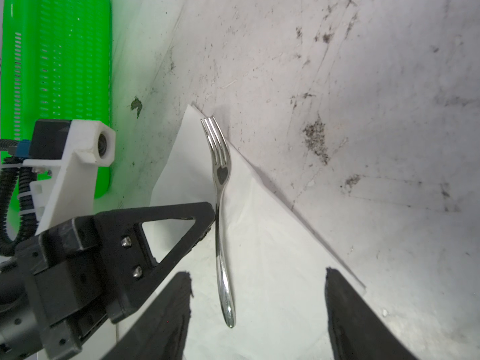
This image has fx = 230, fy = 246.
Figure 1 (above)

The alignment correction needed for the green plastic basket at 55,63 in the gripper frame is 0.244 m left and 0.055 m up.
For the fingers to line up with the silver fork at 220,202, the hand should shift 0.028 m left.
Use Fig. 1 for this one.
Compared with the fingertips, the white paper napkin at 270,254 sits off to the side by 0.014 m right.
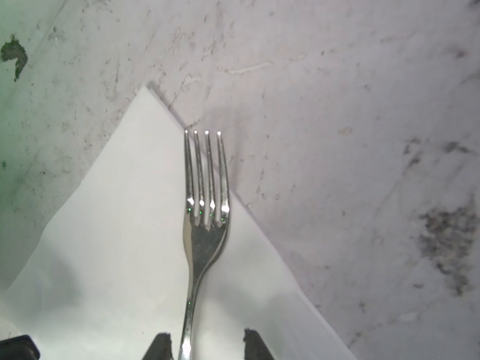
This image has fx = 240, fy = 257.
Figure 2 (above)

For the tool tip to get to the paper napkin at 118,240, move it 0.048 m left, 0.010 m up and 0.054 m forward.
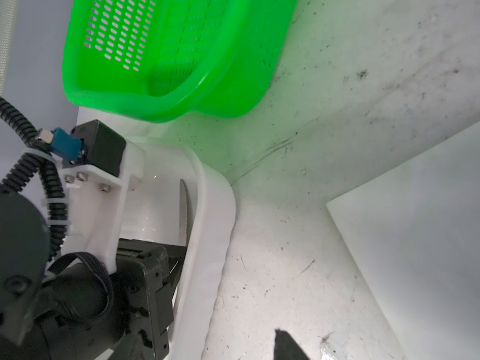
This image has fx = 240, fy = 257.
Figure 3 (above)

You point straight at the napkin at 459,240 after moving 0.139 m right and 0.014 m up.
